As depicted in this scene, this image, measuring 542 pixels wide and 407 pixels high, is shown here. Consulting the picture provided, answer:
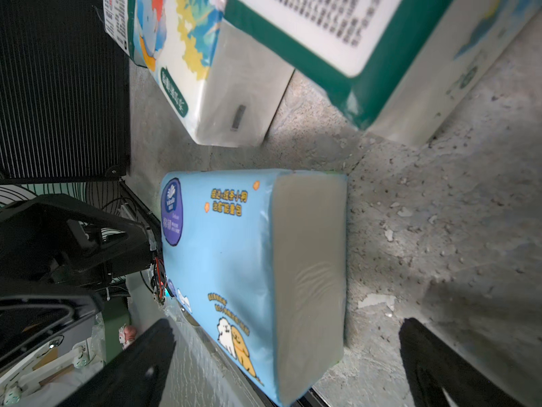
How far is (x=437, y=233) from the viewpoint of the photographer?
9.6 centimetres

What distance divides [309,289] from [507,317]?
0.075 meters

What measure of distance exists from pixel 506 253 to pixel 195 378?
370 mm

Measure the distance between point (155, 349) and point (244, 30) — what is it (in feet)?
0.405

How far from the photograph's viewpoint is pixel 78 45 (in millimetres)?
380

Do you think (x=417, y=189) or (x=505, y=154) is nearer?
(x=505, y=154)

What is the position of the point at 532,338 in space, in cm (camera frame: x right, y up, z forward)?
(9.4, -4.5, 7.7)

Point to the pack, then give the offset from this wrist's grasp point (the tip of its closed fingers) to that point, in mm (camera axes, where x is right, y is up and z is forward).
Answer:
(249,267), offset (-14, 23, 8)

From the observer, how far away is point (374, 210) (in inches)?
4.56

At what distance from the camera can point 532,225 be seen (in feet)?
0.245

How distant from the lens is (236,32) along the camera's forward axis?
11.3cm

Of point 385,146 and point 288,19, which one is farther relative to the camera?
point 385,146

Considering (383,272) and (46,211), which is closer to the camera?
(383,272)

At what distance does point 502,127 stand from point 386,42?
0.196ft

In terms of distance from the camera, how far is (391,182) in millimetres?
108

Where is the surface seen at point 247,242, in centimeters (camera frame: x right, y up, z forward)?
(-1.0, -1.6, 10.3)

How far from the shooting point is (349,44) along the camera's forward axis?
61 millimetres

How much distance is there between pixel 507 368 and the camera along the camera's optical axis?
0.083 m
